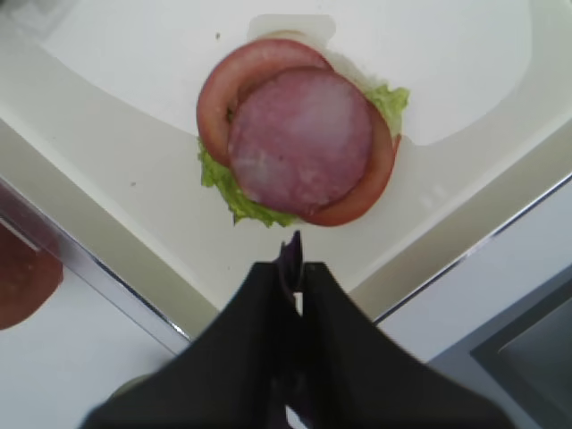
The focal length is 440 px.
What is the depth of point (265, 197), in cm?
19.1
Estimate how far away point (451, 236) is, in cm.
22.3
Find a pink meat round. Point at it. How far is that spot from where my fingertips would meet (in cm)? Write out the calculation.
Where the fingertips would meet: pixel (290, 295), depth ≈ 12.1 cm
Pink meat round: pixel (300, 138), depth ≈ 18.1 cm
Forward = object depth - fingertip depth = 18.1 - 12.1 = 6.0 cm
Right of the fingertips ≈ 0.5 cm
Down from the fingertips ≈ -5.1 cm
Straight-line distance = sqrt(forward^2 + right^2 + down^2) = sqrt(6.0^2 + 0.5^2 + (-5.1)^2) = 7.9 cm
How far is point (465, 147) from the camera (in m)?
0.219
